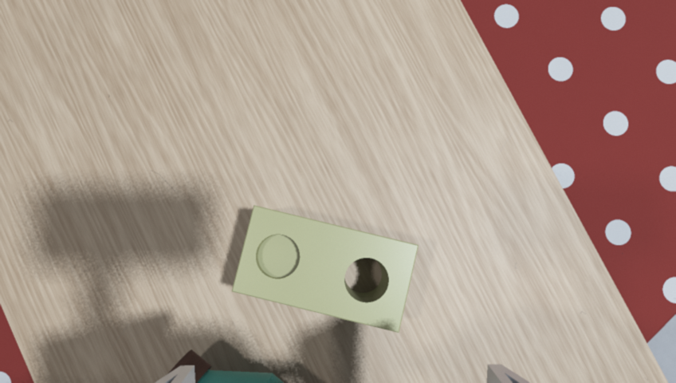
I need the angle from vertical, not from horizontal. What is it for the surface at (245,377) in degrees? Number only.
8
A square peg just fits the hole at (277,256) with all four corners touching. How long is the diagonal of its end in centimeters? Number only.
2
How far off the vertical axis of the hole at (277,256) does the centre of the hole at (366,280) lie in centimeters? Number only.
4
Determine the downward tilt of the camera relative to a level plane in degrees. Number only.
85
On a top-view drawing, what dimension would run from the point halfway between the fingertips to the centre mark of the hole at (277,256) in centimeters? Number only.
4
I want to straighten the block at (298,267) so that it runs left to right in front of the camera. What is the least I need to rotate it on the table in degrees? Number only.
14
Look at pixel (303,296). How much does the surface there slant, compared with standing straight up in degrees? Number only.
90
